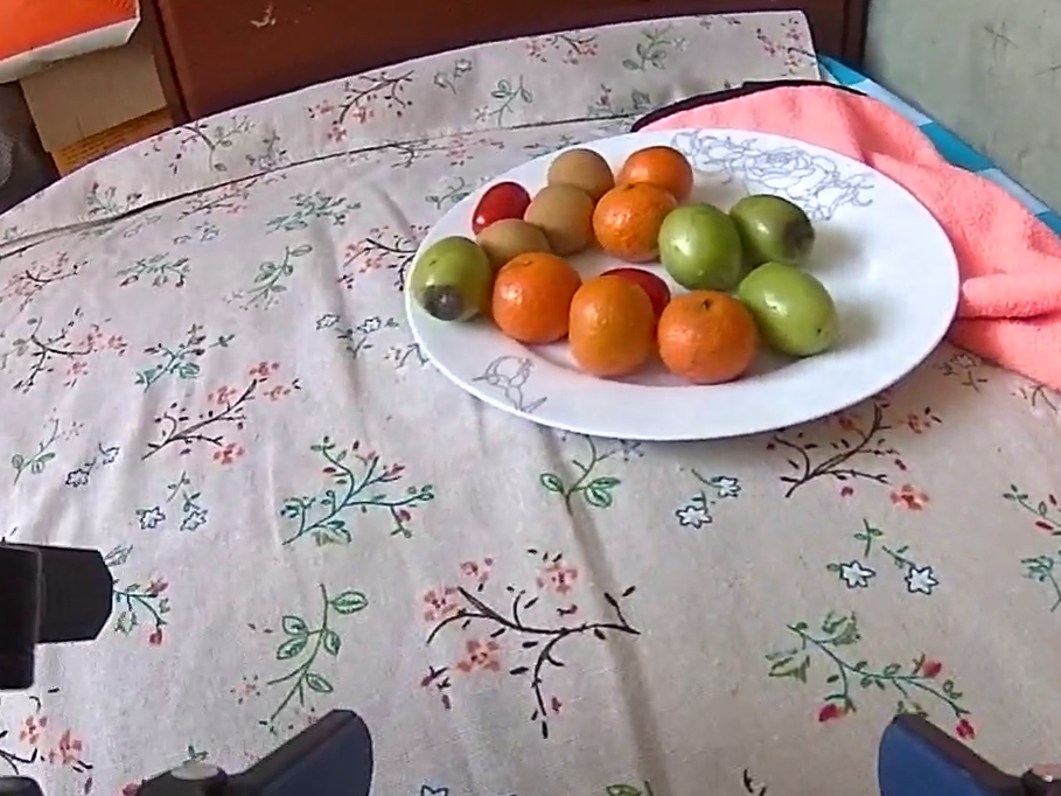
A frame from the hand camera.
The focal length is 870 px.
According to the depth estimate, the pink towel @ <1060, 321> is 11 inches from the camera.
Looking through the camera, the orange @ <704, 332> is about 10 inches away.
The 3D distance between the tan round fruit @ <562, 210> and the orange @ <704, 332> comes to 4 inches.
